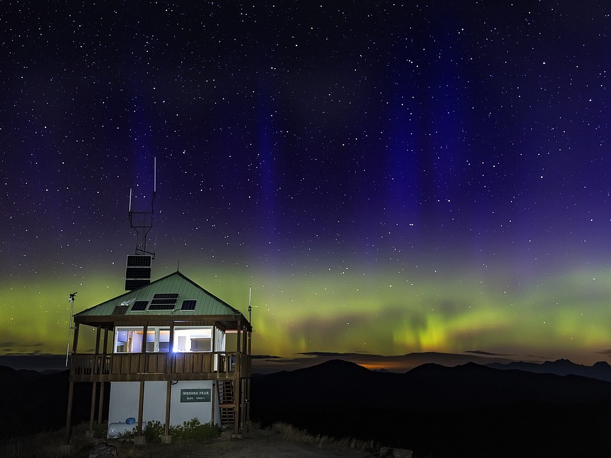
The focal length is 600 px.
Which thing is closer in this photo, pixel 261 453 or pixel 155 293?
pixel 261 453

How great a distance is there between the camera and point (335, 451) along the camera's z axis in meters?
26.7

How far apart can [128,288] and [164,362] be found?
21.5 feet

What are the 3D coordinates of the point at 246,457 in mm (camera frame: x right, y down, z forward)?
(-2250, 8743, 23272)

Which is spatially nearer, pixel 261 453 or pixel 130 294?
pixel 261 453

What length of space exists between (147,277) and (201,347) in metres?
5.30

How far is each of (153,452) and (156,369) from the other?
396 cm

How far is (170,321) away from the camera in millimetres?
27702

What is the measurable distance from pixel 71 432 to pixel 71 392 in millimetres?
1758

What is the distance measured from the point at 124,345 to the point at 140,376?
339cm

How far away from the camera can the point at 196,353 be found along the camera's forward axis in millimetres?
27626

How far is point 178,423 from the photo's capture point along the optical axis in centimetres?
2846

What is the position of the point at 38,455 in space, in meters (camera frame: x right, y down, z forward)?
(-10.34, 8.78, 23.81)

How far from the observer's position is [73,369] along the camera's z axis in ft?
91.5

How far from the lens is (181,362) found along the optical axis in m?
27.5

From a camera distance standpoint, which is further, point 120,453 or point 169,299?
point 169,299

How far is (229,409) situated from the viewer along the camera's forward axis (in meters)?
32.3

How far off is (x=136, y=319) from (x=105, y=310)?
6.14 feet

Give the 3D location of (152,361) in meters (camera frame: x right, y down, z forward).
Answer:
(-6.88, 5.97, 27.51)

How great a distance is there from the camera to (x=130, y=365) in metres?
27.5

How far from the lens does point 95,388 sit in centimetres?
2818
